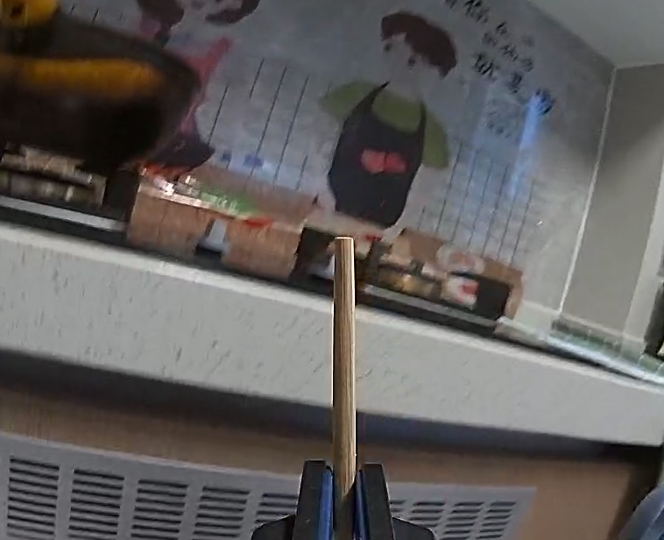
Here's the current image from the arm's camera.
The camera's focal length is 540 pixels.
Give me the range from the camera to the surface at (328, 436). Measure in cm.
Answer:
31.7 centimeters
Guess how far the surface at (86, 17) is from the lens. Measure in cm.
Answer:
71.4 centimeters
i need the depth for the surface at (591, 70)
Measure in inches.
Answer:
43.6 inches
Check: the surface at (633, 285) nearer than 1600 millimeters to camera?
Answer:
yes
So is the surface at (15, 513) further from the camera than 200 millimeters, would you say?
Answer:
yes
